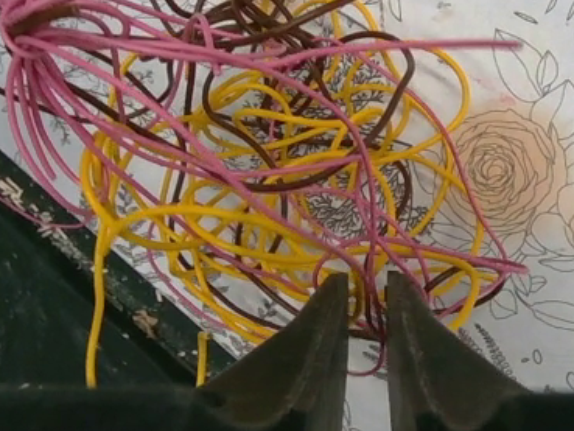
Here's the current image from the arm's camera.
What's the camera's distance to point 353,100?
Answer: 203 millimetres.
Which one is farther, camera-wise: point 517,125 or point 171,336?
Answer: Point 171,336.
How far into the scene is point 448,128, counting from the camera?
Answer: 191 millimetres.
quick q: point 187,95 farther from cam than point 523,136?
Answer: Yes.
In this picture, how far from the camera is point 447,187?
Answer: 192 millimetres.
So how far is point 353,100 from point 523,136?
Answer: 57 millimetres.
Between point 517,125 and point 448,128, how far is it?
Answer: 21 millimetres.
